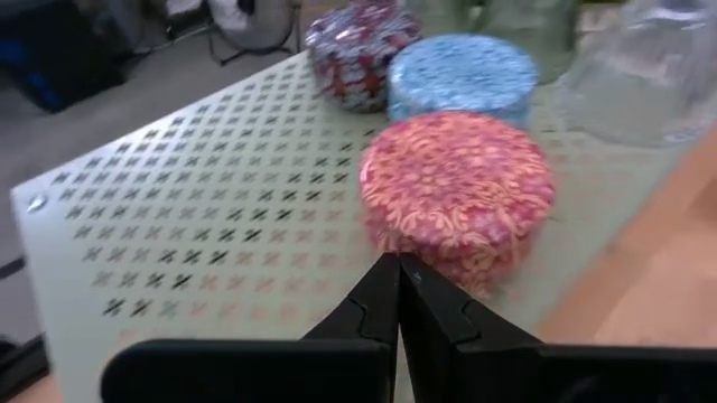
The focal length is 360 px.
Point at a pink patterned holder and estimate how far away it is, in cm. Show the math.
Position in the image: (459, 188)
Edges: (366, 151), (538, 231)
Span in the image = sqrt((538 - 366)^2 + (231 - 151)^2) = 190 px
Physical span: about 6.2 cm
Depth = focal length * physical span / span in the image = 360 * 6.2 / 190 = 11.7 cm
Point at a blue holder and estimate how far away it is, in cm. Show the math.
Position in the image: (456, 72)
Edges: (389, 75), (535, 84)
Span in the image = sqrt((535 - 389)^2 + (84 - 75)^2) = 146 px
Physical span: about 6.1 cm
Depth = focal length * physical span / span in the image = 360 * 6.1 / 146 = 15.0 cm
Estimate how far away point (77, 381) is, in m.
0.124
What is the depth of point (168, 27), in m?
2.802
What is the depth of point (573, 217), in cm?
14.8
